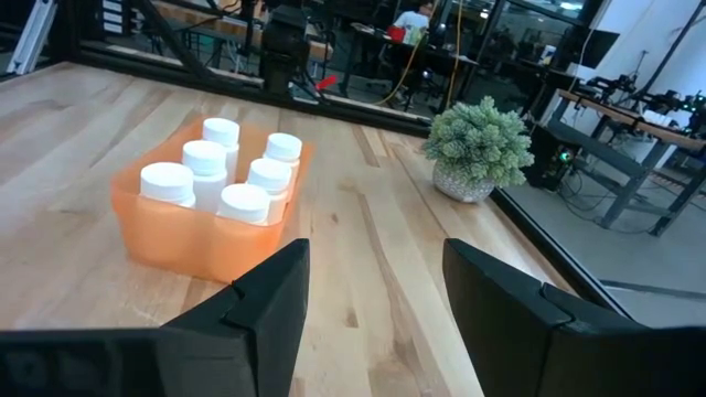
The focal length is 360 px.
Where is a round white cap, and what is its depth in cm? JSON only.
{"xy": [204, 153], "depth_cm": 31.0}
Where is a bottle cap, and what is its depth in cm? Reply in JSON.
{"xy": [270, 171], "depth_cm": 31.1}
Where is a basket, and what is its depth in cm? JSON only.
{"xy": [182, 240], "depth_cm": 25.6}
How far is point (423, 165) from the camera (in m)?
0.631
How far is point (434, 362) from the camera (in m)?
0.275
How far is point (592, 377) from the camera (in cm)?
5.0
